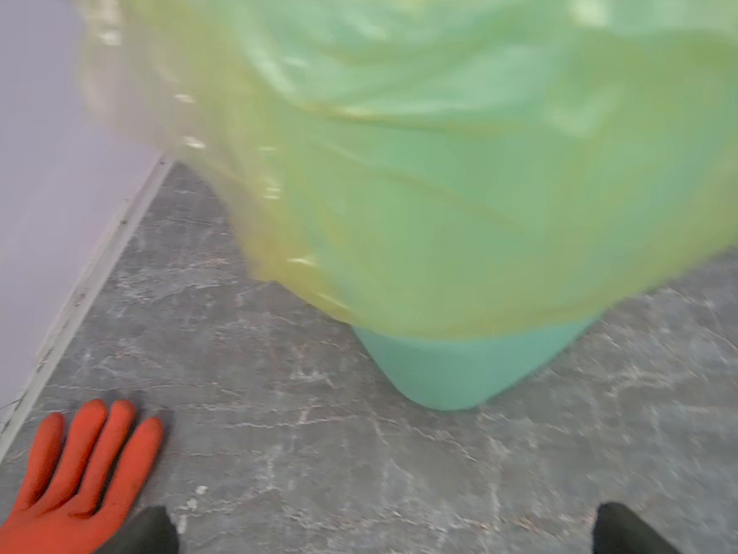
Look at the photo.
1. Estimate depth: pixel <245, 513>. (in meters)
Depth: 0.272 meters.
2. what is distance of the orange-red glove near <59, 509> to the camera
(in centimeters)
26.5 centimeters, roughly.
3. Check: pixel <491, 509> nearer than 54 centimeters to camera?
yes
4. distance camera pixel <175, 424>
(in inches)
Roughly 12.1 inches.
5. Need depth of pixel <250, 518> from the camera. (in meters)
About 0.270 meters.
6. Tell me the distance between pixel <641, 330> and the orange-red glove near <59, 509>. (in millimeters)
About 406 millimeters.
